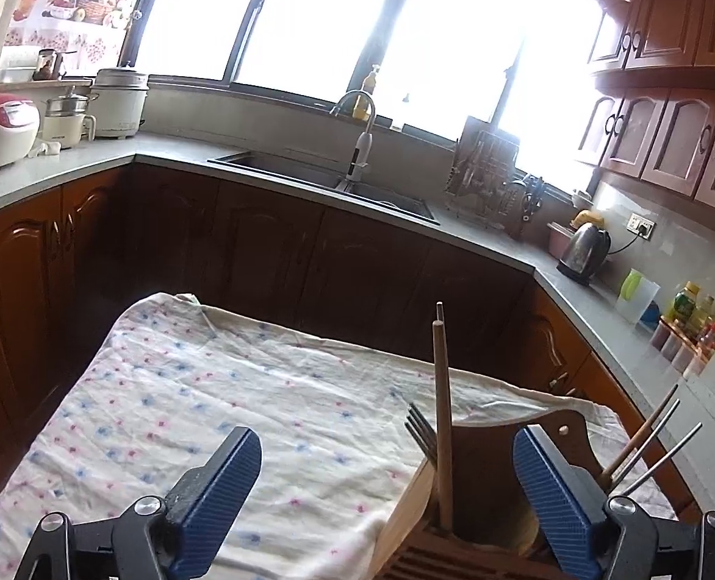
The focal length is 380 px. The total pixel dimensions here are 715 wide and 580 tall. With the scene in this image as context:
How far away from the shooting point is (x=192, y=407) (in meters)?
0.345

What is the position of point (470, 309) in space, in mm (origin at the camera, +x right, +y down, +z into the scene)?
(387, 62, 1254)

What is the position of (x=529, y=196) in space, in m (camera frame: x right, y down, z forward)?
(0.727, -0.417, 1.463)

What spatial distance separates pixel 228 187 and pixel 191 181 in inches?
5.31

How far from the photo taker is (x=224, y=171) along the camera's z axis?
43.48 inches

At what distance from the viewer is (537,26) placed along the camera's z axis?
144.6 cm

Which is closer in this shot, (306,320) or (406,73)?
(306,320)

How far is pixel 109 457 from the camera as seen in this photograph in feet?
0.841

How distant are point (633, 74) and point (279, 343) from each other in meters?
1.592

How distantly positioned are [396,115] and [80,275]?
1427 millimetres

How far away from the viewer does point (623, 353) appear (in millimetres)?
726

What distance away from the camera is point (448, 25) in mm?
1505

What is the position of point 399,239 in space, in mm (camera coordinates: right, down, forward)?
(132, -160, 1178)

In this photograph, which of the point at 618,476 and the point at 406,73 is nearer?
the point at 618,476

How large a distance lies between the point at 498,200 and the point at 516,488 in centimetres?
144.8

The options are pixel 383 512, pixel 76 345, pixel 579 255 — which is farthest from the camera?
pixel 579 255

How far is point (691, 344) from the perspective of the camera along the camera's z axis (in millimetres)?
738

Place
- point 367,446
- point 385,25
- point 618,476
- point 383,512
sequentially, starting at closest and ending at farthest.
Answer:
point 618,476
point 383,512
point 367,446
point 385,25

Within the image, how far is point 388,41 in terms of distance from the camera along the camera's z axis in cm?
154.7

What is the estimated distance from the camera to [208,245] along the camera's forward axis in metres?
1.213

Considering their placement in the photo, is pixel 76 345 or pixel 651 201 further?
pixel 651 201

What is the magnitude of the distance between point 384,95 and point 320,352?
1476 millimetres

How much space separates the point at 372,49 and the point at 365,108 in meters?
0.377
